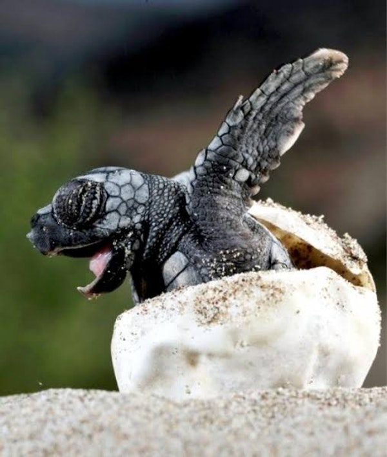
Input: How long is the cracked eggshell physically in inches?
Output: I'd guess 1.6 in.
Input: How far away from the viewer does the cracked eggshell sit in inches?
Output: About 7.3 in.
